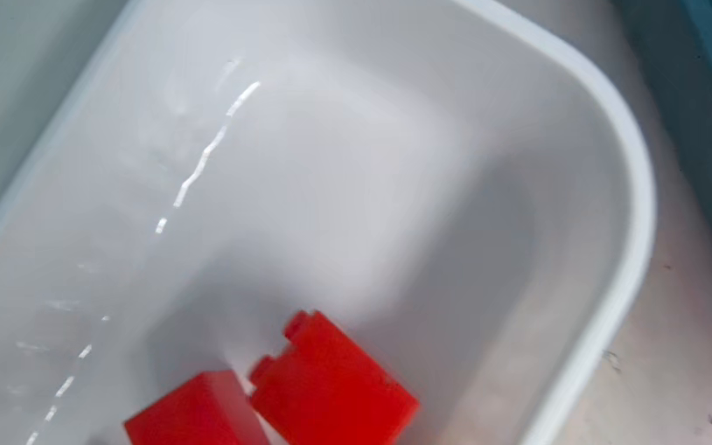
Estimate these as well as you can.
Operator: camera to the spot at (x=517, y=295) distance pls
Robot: The distance between the lens and the spot at (x=517, y=295) is 213 mm.
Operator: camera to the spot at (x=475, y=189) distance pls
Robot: The distance between the lens and the spot at (x=475, y=189) is 223 mm.
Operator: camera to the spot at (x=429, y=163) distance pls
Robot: The distance between the lens and the spot at (x=429, y=163) is 228 mm.
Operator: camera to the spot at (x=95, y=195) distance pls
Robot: The distance between the lens and the spot at (x=95, y=195) is 205 mm.
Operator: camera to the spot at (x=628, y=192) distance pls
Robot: The distance between the lens and the spot at (x=628, y=192) is 155 mm.
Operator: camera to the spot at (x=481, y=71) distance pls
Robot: The distance between the lens and the spot at (x=481, y=71) is 188 mm.
